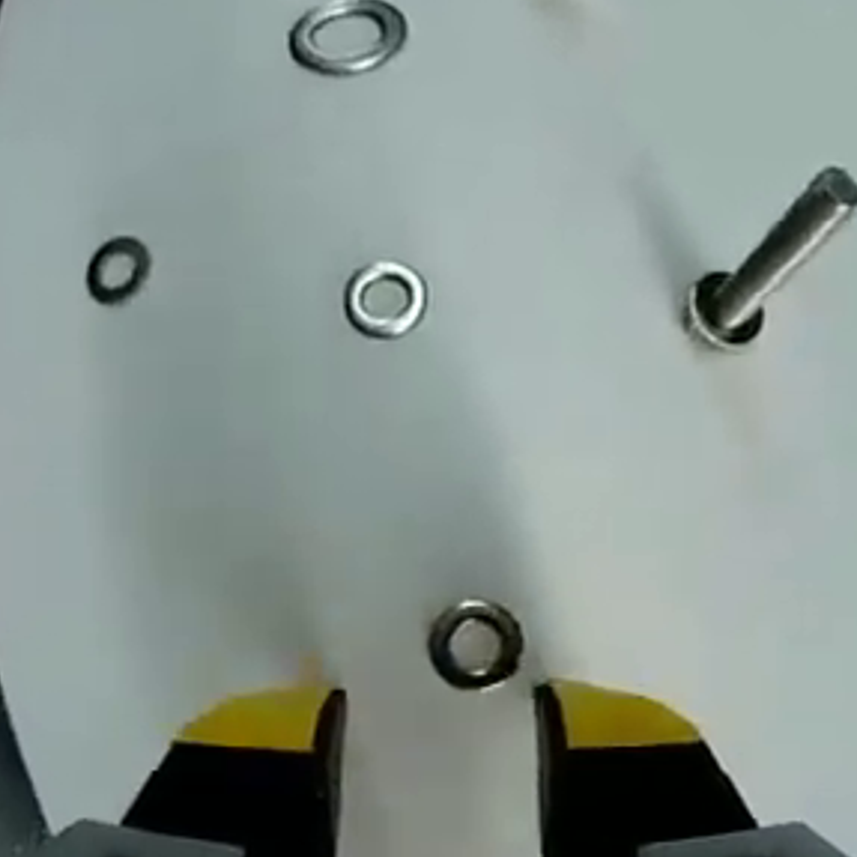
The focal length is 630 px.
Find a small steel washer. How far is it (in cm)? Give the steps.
Location: (473, 613)
Endpoints: (428, 644), (524, 644)
Apparent size = 524 - 428 = 96 px
Actual size ~ 2.0 cm
Depth = focal length * actual size / apparent size = 630 * 2.0 / 96 = 13.1 cm
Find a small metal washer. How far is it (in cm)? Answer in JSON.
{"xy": [359, 7], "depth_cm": 17.5}
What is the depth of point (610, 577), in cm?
13.0
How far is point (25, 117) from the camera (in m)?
0.17
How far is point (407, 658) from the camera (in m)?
0.13
